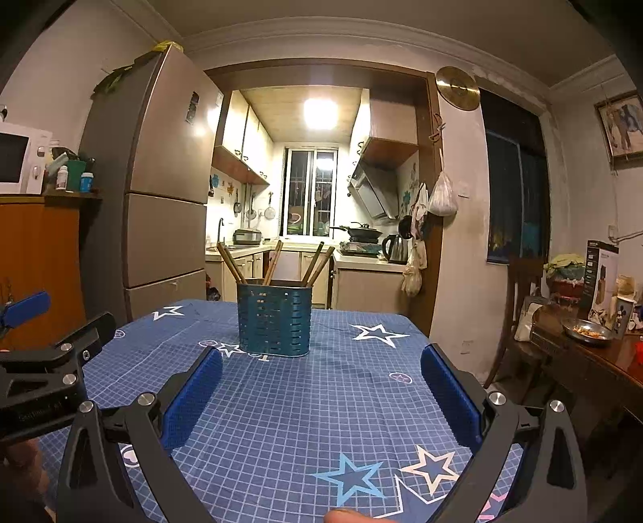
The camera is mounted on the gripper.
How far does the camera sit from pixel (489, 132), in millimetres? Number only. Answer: 1250
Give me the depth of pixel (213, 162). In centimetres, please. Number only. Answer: 215.1
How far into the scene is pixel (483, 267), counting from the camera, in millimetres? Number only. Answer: 1331
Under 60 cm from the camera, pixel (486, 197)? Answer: nope
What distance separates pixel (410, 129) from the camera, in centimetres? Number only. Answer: 147.9
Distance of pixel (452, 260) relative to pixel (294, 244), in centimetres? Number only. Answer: 222.9
